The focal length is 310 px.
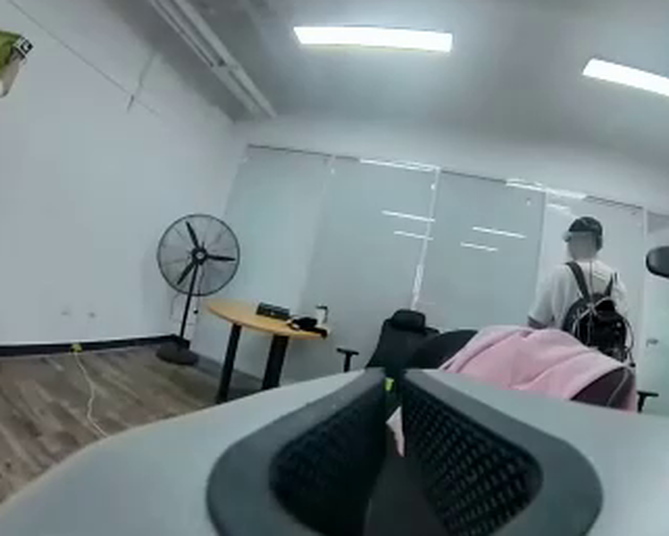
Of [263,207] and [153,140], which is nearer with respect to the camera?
[153,140]

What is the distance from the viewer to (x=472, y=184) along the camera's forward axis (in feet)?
9.428

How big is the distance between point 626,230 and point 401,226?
241.0 cm

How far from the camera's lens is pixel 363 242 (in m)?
3.102

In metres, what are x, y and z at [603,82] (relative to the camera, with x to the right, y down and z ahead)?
(2.817, -1.925, 2.202)

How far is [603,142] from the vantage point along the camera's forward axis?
2510 mm

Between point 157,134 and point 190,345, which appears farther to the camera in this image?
point 190,345

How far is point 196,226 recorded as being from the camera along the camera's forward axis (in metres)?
3.290

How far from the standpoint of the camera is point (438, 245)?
2904 millimetres

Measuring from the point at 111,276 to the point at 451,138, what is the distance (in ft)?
11.851

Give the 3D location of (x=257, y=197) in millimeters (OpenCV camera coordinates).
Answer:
(-885, -783, 3509)

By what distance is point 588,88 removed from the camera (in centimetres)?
234.1

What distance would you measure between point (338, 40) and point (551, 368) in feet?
8.414

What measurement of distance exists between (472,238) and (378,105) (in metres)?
1.861

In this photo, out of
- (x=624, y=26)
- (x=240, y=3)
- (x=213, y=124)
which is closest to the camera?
(x=624, y=26)

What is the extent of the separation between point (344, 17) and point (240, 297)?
10.547 feet

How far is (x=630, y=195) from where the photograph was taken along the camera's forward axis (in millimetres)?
2382

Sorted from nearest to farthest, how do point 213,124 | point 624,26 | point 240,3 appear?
point 624,26 → point 240,3 → point 213,124

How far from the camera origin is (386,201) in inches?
121.47

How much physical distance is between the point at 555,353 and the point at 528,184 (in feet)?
10.214

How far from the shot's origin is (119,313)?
9.414 ft

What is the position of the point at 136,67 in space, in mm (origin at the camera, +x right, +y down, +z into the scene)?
(-1828, -1664, 2280)

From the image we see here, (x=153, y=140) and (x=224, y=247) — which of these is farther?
(x=224, y=247)
